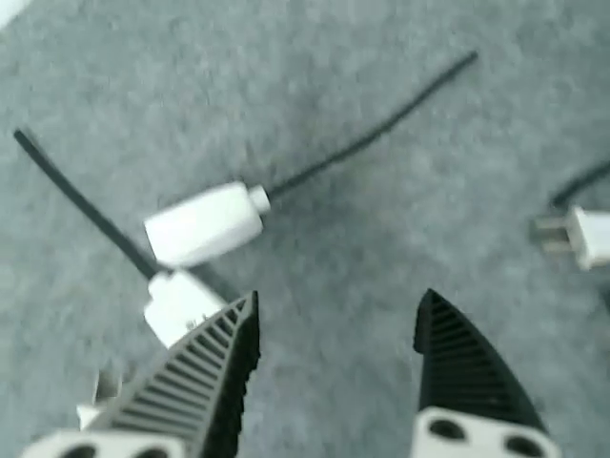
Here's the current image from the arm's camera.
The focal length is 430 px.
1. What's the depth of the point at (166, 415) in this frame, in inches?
About 3.3 in
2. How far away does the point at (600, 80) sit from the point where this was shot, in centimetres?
About 18.1 cm
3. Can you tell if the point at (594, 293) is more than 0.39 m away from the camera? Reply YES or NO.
NO
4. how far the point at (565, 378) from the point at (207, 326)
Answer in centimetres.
About 15.6 cm
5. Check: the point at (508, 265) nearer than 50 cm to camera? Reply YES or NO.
YES
